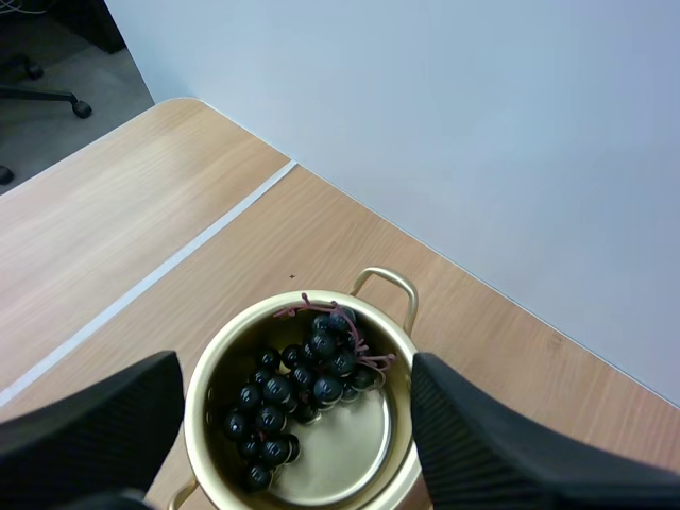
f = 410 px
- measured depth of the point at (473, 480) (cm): 7.3
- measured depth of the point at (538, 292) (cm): 36.0
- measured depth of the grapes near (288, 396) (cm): 27.9
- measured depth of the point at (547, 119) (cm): 24.7
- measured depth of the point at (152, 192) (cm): 46.3
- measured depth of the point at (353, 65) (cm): 32.5
